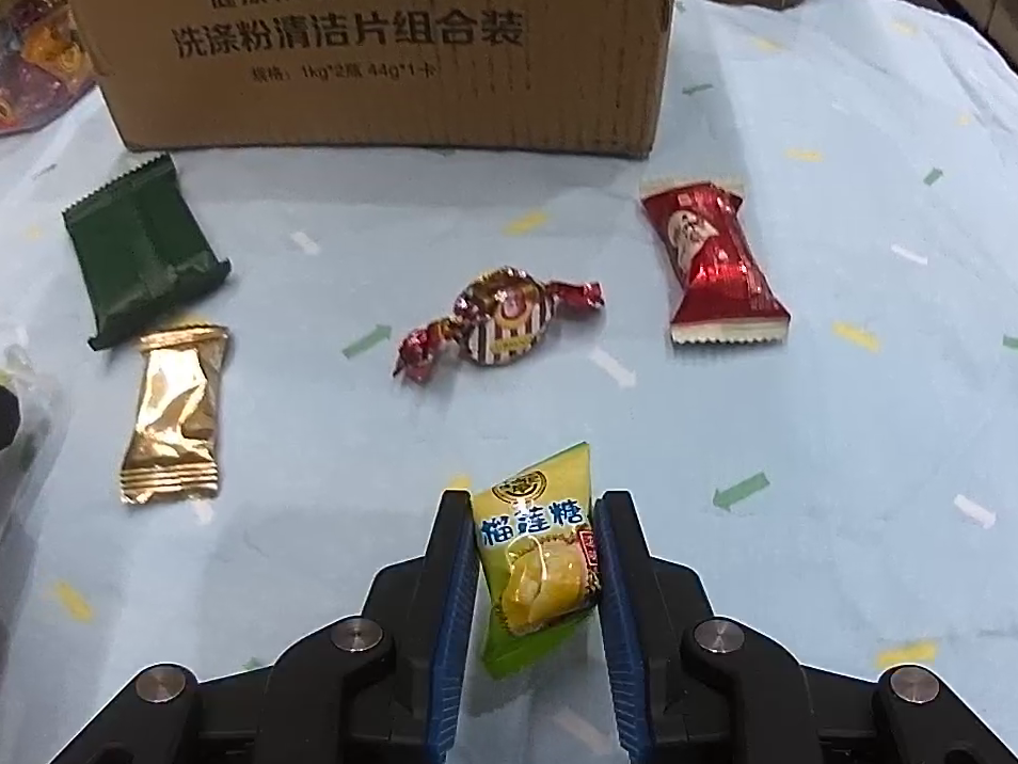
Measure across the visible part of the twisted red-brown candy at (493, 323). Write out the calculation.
Actual span ≈ 2.3 cm
Edge pixels: (470, 285), (514, 358)
Span in the image = √((514 − 470)² + (358 − 285)²) = 85 px
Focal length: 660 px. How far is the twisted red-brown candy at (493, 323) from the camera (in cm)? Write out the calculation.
Distance from the camera = focal length × actual span / span in the image = 660 × 2.3 / 85 = 17.9 cm
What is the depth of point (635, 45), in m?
0.199
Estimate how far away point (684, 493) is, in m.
0.155
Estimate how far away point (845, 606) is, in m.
0.133
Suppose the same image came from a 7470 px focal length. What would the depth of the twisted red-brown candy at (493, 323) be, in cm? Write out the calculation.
Distance from the camera = focal length × actual span / span in the image = 7470 × 2.3 / 85 = 202.1 cm
